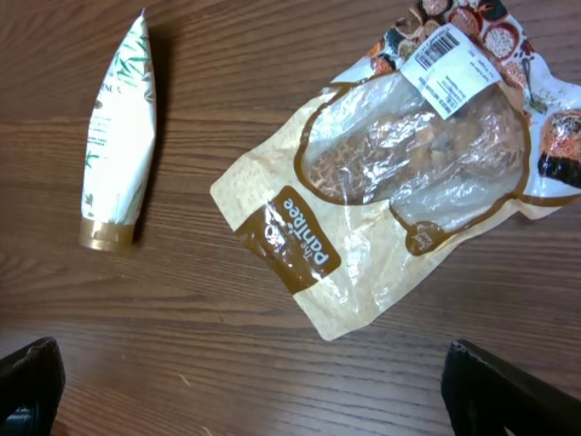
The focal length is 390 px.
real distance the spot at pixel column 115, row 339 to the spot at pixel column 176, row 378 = 81mm
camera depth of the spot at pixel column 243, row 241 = 313mm
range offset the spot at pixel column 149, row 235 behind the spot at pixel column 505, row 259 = 104mm
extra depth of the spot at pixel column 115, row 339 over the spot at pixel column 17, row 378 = 317mm
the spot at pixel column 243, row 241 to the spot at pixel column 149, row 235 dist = 112mm
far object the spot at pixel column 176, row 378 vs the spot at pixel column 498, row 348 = The spot at pixel column 176, row 378
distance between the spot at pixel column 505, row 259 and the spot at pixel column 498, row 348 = 57mm
